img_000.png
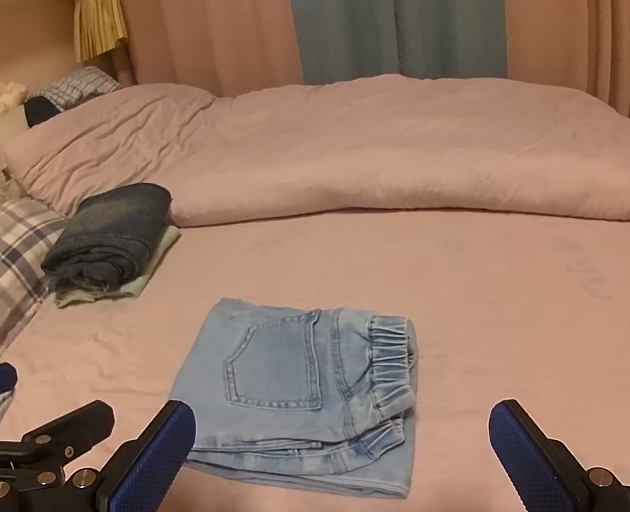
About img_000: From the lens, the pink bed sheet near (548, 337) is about 0.30 m away.
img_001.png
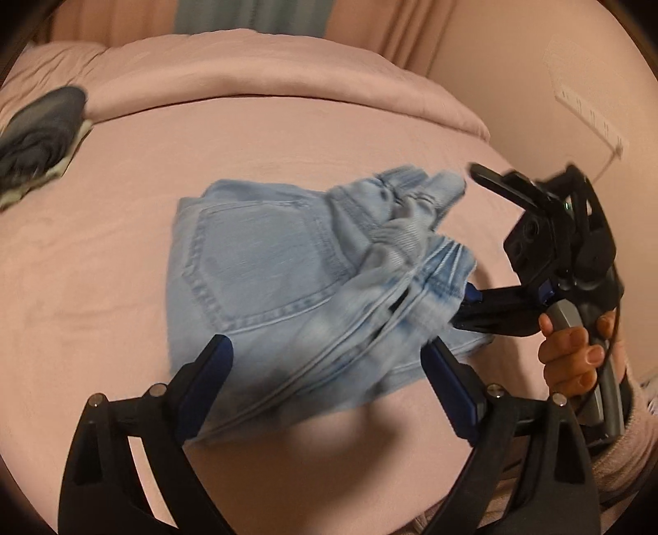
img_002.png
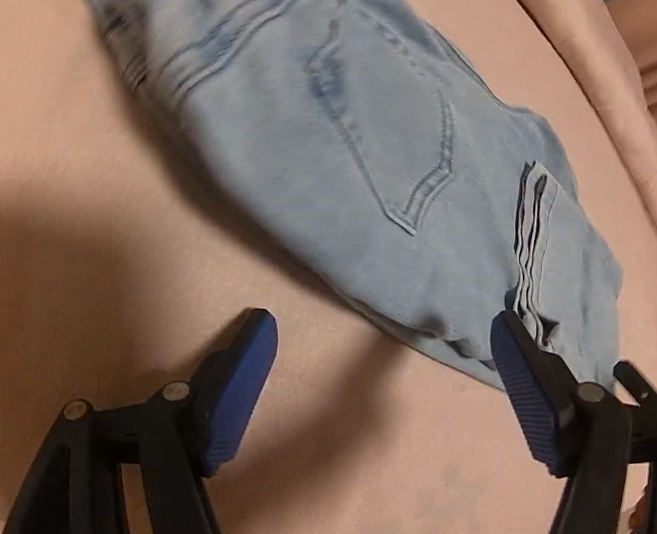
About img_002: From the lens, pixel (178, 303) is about 0.09 m away.
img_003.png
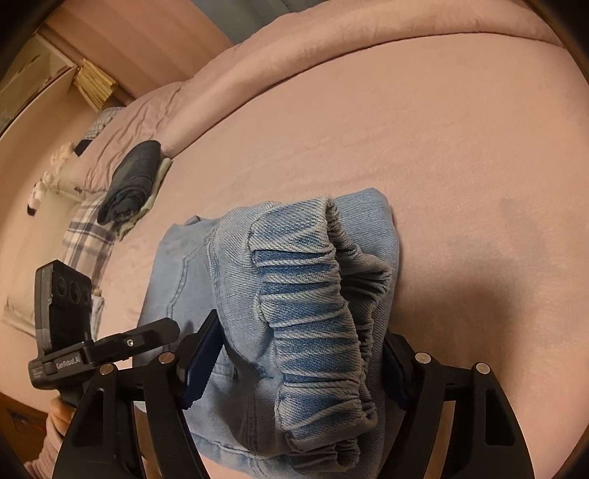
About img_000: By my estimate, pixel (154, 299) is 0.49 m from the camera.
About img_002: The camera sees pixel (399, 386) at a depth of 0.12 m.
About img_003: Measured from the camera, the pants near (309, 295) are 0.07 m away.
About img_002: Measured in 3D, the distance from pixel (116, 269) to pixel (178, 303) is 0.02 m.
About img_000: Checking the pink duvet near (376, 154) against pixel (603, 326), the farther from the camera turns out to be the pink duvet near (376, 154).
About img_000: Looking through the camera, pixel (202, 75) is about 1.25 m away.
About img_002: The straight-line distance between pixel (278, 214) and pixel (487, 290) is 0.10 m.
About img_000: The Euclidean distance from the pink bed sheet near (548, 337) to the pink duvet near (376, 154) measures 0.39 m.
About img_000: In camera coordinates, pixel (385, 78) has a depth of 1.02 m.
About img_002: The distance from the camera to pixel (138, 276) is 0.08 m.
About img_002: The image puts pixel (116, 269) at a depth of 0.08 m.
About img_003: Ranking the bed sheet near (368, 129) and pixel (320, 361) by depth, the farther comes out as the bed sheet near (368, 129).
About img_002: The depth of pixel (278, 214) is 0.10 m.
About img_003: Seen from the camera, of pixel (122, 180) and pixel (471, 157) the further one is pixel (122, 180).
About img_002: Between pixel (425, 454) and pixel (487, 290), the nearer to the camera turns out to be pixel (425, 454).
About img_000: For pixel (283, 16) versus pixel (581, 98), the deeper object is pixel (283, 16).
